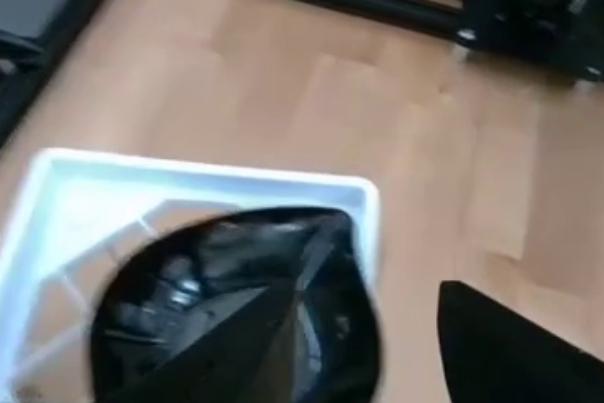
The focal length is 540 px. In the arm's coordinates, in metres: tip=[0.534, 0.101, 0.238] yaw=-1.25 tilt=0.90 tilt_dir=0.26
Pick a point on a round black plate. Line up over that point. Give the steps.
Round black plate: pixel (337, 365)
Spot straight below the gripper: (328, 382)
Error right in the image ≈ 0.003 m
Error up in the image ≈ 0.004 m
Image right, in the arm's axes = (cos(yaw), sin(yaw)) = (cos(-1.25), sin(-1.25)) = (0.315, -0.949)
Image up, in the arm's axes = (-sin(yaw), cos(yaw)) = (0.949, 0.315)
Move = error right × image right + error up × image up = 0.003 × (0.315, -0.949) + 0.004 × (0.949, 0.315) = (0.005, -0.002) m
New position = tip + move = (0.534, 0.101) + (0.005, -0.002) = (0.539, 0.099) m
Distance to move = √(0.005² + (-0.002)²) = 0.005 m
Lined up already (within 0.02 m)? 0.005 < 0.02, so yes
